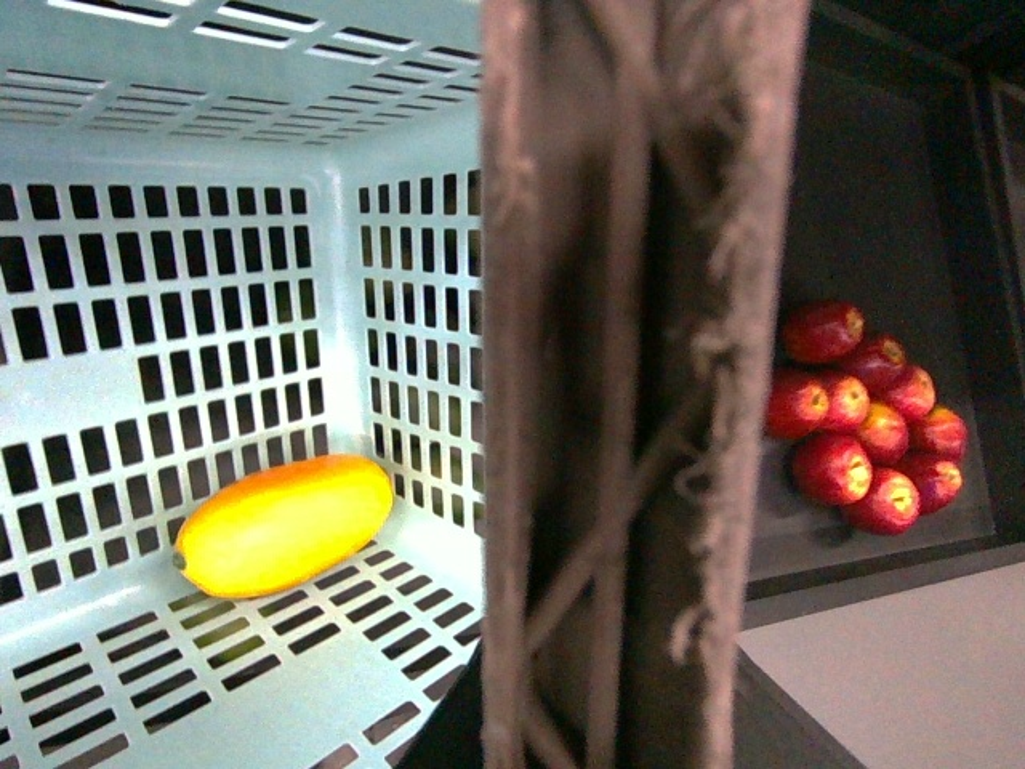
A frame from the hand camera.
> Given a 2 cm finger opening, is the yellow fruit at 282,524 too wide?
Yes.
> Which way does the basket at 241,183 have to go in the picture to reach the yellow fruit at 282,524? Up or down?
Down.
